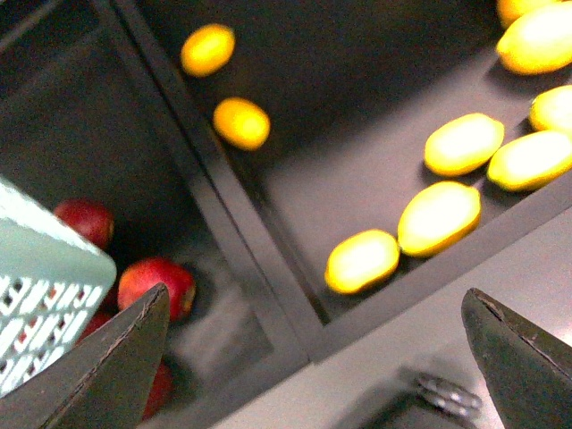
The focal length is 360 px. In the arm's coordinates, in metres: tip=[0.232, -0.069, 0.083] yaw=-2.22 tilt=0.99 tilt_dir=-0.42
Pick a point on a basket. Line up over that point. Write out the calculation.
Basket: at (45, 277)
Spot straight below the gripper: (384, 357)
Gap right in the image: about -0.200 m
Gap up in the image: about 0.037 m
Image right, in the arm's axes = (cos(yaw), sin(yaw)) = (cos(-2.22), sin(-2.22)) = (-0.605, -0.797)
Image up, in the arm's axes = (-sin(yaw), cos(yaw)) = (0.797, -0.605)
Move = gap right * image right + gap up * image up = -0.200 * (-0.605, -0.797) + 0.037 * (0.797, -0.605) = (0.150, 0.137) m
Target = tip + move = (0.232, -0.069) + (0.150, 0.137) = (0.382, 0.068) m
Distance to move = sqrt(0.150^2 + 0.137^2) = 0.203 m
Already lined up (within 0.02 m)? 0.203 >= 0.02, so no
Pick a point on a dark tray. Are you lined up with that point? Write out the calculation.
Dark tray: at (357, 161)
Spot straight below the gripper: (384, 357)
Gap right in the image: about -0.010 m
Gap up in the image: about 0.223 m
Image right, in the arm's axes = (cos(yaw), sin(yaw)) = (cos(-2.22), sin(-2.22)) = (-0.605, -0.797)
Image up, in the arm's axes = (-sin(yaw), cos(yaw)) = (0.797, -0.605)
Move = gap right * image right + gap up * image up = -0.010 * (-0.605, -0.797) + 0.223 * (0.797, -0.605) = (0.184, -0.127) m
Target = tip + move = (0.232, -0.069) + (0.184, -0.127) = (0.416, -0.196) m
Distance to move = sqrt(0.184^2 + (-0.127)^2) = 0.224 m
Lined up (within 0.02 m)? 0.224 >= 0.02, so no
